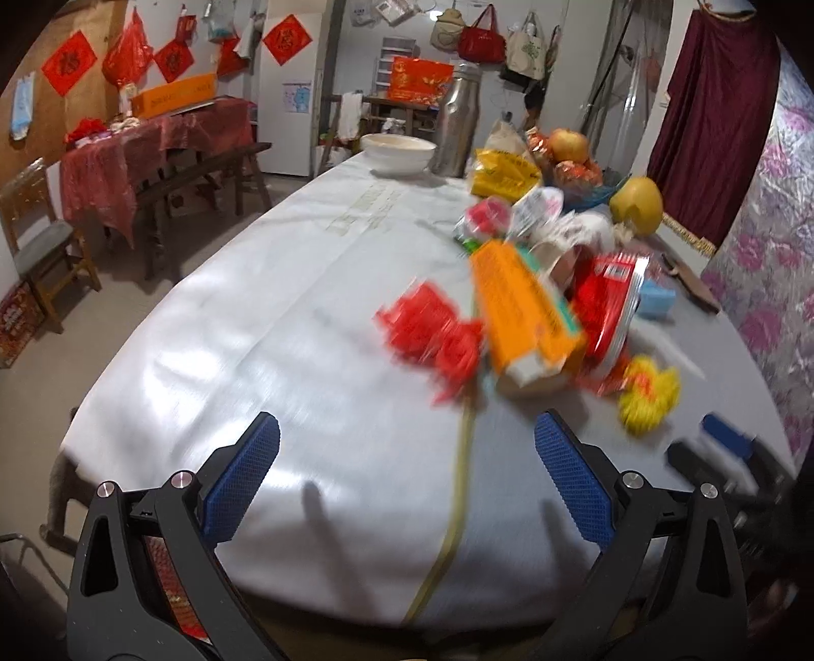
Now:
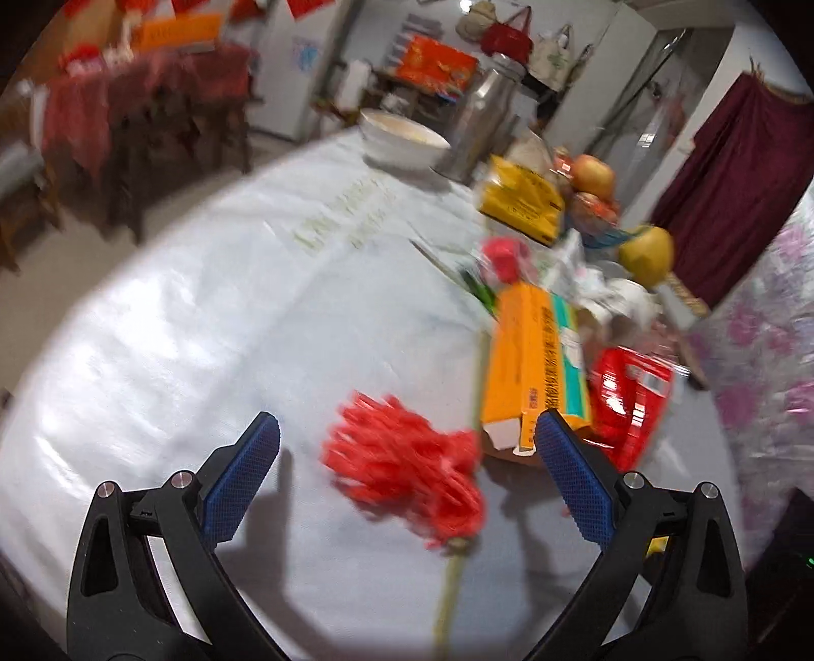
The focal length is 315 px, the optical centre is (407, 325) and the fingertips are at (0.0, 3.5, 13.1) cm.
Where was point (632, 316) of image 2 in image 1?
[593, 242]
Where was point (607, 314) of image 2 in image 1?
[569, 244]
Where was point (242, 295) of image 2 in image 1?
[297, 263]
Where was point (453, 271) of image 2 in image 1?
[449, 234]
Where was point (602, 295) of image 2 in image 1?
[565, 229]
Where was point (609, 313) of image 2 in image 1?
[571, 243]
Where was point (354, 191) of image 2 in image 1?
[366, 195]
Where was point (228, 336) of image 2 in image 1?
[292, 286]
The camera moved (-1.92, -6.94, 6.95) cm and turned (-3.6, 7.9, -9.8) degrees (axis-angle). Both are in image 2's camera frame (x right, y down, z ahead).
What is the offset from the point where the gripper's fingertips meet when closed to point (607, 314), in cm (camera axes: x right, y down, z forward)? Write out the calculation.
Match in image 1: (569, 244)
Lens distortion: large, but it has little effect on this depth
Without the rotation = (569, 244) rotated by (3.6, -7.9, 9.8) degrees = (532, 252)
Disparity in x = 532 - 607 = -75 px
Pixels from centre = 532 - 407 = 125 px
Depth = (focal length * move right - pixels from centre * move ahead) / disparity = (315 * (-1.92) - 125 * 6.95) / (-75) = (-604.8 - 868.75) / (-75) = -1473.55 / (-75) = 19.6 cm
Right of the camera: about 14.5 cm
Down from the camera: about -0.8 cm
From the fingertips = (right, down, depth) - fingertips = (14.5, -0.8, 19.6) - (0.0, 3.5, 13.1) = (14.5, -4.3, 6.5) cm
Between the fingers? no
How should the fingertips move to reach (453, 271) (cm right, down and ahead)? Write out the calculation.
Match in image 1: (449, 234)
Lens distortion: small
Without the rotation = (449, 234) rotated by (3.6, -7.9, 9.8) degrees = (423, 218)
Disparity in y = 218 - 271 = -53 px
Pixels from centre = 218 - 325 = -107 px
Depth = (focal length * move down - pixels from centre * move ahead) / disparity = (315 * (-6.94) - (-107) * 6.95) / (-53) = (-2186.1 - (-743.65)) / (-53) = -1442.45 / (-53) = 27.2 cm
Right of the camera = (x - centre x) * depth / focal length = (453 - 407) * 27.2 / 315 = 4.0 cm
Down from the camera = (y - centre y) * depth / focal length = (271 - 325) * 27.2 / 315 = -4.7 cm
From the fingertips = (right, down, depth) - fingertips = (4.0, -4.7, 27.2) - (0.0, 3.5, 13.1) = (4.0, -8.2, 14.1) cm
Between the fingers? no
